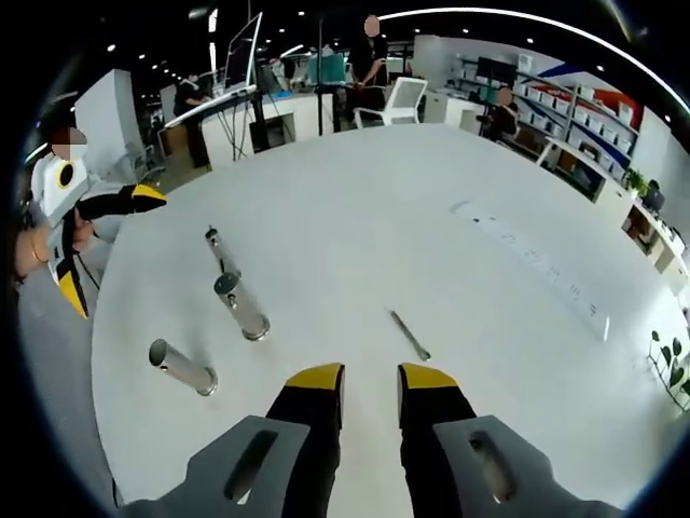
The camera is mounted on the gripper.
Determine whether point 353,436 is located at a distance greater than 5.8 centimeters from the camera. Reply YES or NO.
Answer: YES.
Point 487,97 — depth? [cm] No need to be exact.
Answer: Around 239 centimeters.
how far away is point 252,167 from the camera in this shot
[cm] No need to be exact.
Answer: Somewhere near 42 centimeters.
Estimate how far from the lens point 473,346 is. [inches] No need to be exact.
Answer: 7 inches or so.
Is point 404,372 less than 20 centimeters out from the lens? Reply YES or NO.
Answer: YES.
